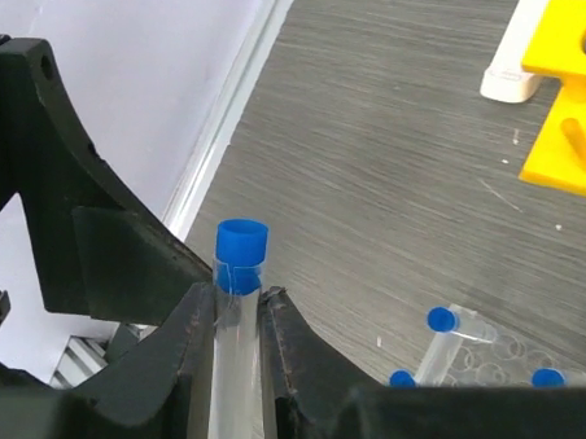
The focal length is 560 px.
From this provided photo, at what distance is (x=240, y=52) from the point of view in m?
0.56

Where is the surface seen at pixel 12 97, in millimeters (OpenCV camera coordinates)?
(-86, -37, 165)

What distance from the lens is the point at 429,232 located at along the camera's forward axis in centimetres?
40.1

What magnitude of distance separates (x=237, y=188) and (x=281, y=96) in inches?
3.60

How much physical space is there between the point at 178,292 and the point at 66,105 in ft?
0.24

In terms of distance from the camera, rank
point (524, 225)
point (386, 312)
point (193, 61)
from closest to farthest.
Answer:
point (524, 225) → point (386, 312) → point (193, 61)

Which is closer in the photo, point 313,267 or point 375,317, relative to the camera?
point 375,317

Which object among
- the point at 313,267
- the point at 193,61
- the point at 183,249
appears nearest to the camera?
the point at 183,249

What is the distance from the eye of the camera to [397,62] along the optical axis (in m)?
0.45

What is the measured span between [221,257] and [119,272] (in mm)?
78

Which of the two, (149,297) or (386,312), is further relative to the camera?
(386,312)

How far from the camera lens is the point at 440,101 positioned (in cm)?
41.9

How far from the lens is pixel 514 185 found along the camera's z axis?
37.7cm

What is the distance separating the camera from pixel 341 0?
493 mm

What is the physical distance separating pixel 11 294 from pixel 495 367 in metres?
0.43

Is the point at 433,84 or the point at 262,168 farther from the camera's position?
the point at 262,168

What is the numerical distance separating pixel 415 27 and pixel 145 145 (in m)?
0.28

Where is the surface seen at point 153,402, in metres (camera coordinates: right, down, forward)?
(-0.018, 0.024, 0.072)

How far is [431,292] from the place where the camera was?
1.280ft

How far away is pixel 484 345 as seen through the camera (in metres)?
0.36

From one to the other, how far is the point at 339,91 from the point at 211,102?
6.36 inches

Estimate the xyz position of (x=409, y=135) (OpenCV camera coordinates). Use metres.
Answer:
(0.085, -0.062, 0.427)

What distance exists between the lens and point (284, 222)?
1.547 ft
